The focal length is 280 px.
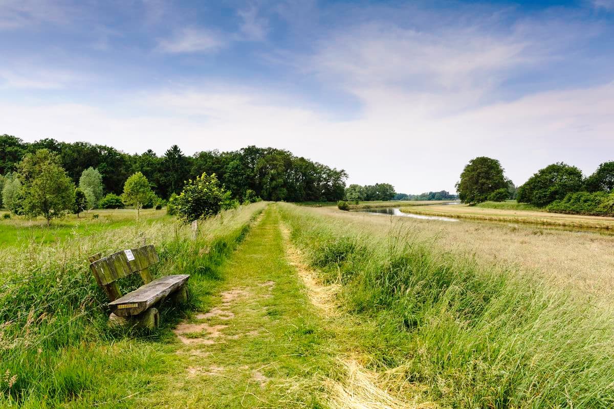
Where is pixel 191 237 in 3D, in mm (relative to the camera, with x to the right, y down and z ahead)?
(-3293, 942, 8023)

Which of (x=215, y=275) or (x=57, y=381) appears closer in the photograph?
(x=57, y=381)

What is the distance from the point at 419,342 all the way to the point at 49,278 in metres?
4.79

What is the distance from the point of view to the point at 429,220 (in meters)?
28.0

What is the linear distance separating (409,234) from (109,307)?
213 inches

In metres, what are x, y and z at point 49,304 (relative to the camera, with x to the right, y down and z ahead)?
(-3.11, 1.21, 3.39)

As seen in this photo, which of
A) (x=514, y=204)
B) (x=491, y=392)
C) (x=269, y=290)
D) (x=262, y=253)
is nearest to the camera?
(x=491, y=392)

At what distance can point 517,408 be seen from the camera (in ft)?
7.36

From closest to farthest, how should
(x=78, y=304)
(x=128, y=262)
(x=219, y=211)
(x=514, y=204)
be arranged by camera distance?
1. (x=78, y=304)
2. (x=128, y=262)
3. (x=219, y=211)
4. (x=514, y=204)

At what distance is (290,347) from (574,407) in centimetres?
274

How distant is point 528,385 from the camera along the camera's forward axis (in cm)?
237

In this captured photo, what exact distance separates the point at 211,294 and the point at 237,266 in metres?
2.27

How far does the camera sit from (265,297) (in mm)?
5758

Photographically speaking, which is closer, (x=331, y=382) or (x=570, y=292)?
(x=331, y=382)

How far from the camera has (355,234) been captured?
7965 millimetres

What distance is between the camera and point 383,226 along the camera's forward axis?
13.6 metres

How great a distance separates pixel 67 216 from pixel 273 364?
3447 cm

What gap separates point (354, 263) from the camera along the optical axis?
626 centimetres

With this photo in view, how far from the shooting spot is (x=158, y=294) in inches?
156

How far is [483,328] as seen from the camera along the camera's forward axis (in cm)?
297

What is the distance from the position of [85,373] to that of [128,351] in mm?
543

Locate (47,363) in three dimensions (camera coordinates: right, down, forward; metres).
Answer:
(-2.57, 1.57, 2.78)

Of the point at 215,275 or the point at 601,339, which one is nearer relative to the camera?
the point at 601,339
